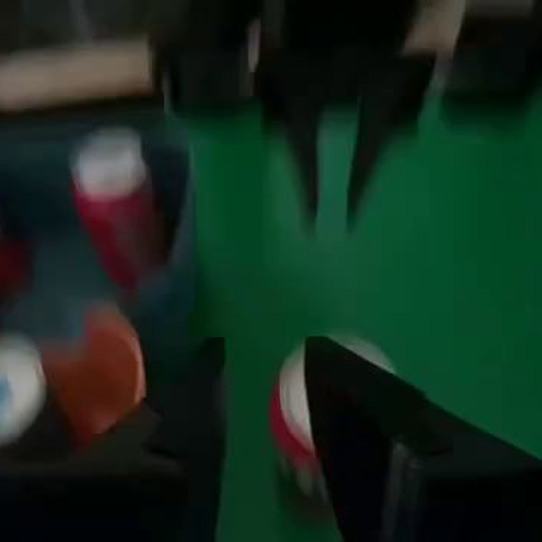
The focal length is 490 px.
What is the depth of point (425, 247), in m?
0.397
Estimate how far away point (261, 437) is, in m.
0.325
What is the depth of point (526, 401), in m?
0.315
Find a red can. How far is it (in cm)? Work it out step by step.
Position in the image: (110, 172)
Edges: (83, 219), (152, 202)
Size in pixels = √((152 − 83)² + (219 − 202)²) = 71 px
Actual size ≈ 4.7 cm
Distance = focal length × actual size ÷ size in pixels = 490 × 4.7 ÷ 71 = 32.4 cm
